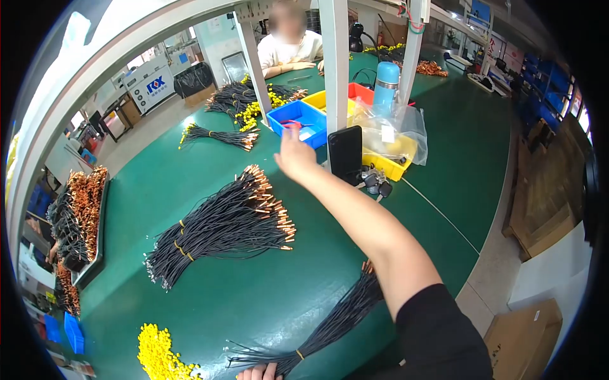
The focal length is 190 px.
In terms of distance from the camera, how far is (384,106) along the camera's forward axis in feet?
1.510

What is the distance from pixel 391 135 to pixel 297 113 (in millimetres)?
348

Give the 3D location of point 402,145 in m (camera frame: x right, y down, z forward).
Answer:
(0.287, -0.152, 0.486)

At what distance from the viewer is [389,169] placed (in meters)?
0.449

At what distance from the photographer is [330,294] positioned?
35.2cm

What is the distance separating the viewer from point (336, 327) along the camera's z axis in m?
0.292

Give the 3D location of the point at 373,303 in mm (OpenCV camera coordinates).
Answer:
(137, 202, 313)

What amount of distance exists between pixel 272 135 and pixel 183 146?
396 mm

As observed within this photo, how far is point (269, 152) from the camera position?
0.587 metres

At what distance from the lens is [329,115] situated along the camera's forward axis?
0.345m

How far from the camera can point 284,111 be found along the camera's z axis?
62.0 cm

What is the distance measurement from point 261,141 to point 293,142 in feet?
0.839

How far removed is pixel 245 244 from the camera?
1.372 feet

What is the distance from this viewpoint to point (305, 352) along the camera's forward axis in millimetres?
276

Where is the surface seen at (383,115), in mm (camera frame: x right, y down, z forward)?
(226, -229, 471)
